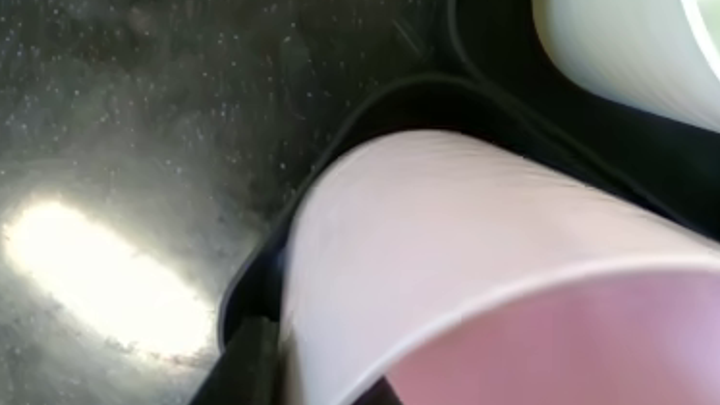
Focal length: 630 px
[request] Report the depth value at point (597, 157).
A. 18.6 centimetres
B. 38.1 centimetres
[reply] A.
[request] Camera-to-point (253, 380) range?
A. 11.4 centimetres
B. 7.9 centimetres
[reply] B.
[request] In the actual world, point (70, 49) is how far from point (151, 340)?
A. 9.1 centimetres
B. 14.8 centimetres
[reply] A.
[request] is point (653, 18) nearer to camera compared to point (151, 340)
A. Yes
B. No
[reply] A.
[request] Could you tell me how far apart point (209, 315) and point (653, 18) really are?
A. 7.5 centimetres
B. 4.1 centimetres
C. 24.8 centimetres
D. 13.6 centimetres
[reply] D.
